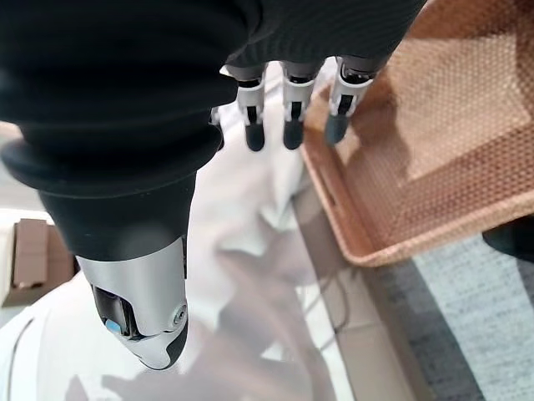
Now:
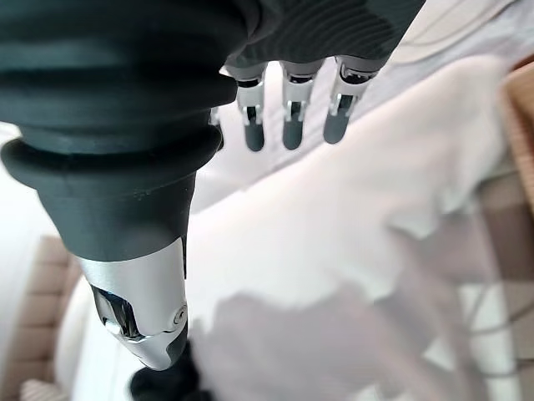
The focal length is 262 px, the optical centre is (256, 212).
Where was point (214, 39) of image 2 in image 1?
on the gripper
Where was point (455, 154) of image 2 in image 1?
[269, 176]
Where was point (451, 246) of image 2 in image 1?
[283, 251]
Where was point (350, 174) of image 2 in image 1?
hidden
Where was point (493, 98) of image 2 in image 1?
hidden
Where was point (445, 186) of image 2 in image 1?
[265, 203]
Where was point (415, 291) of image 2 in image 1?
[255, 300]
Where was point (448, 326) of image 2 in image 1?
[290, 320]
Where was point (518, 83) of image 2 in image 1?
hidden
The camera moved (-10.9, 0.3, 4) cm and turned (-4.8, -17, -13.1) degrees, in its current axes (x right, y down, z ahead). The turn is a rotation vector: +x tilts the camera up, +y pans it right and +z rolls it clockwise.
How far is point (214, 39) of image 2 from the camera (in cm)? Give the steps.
Match in image 1: it moves with the camera, so can't triangulate
Depth ~ 5.5 cm
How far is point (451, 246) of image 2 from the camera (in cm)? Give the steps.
Match in image 1: (283, 251)
Lens distortion: small
Corrected for the turn = (283, 251) rotated by (4.8, 17, 13.1) degrees = (357, 246)
Parallax in x = 357 - 451 = -94 px
Pixels from centre = 357 - 256 = 101 px
Depth = (focal length * move right - pixels from centre * move ahead) / parallax = (262 * (-10.9) - 101 * 4) / (-94) = (-2855.8 - 404) / (-94) = -3259.8 / (-94) = 34.7 cm
